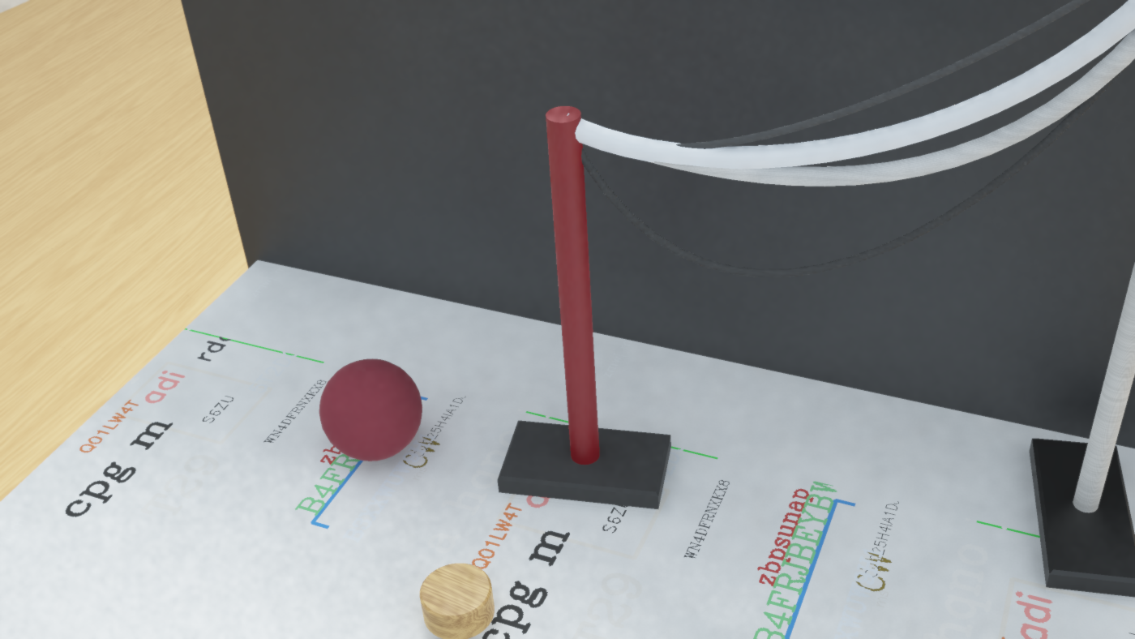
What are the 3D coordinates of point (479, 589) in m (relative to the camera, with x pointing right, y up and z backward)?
(-0.050, -0.152, -0.715)

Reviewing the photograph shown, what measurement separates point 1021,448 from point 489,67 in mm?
424

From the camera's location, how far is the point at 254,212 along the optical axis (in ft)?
3.301

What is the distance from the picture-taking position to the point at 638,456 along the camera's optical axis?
804 millimetres

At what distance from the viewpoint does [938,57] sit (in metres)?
0.709

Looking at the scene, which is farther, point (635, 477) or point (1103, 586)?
point (635, 477)

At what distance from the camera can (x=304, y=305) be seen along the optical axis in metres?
0.983

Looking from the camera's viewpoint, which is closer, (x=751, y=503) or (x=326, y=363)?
(x=751, y=503)

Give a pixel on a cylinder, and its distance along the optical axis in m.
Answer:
[457, 601], 0.709 m

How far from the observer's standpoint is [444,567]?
730 mm

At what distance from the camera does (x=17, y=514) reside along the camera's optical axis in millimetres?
815

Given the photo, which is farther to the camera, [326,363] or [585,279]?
[326,363]

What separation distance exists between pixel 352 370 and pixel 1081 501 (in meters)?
0.450

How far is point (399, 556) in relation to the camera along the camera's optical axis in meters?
0.767

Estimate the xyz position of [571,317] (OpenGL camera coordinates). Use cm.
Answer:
(0.3, 0.1, -73.1)

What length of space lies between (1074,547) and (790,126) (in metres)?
0.301

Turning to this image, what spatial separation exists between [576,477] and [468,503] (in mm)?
70

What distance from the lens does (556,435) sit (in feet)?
2.705
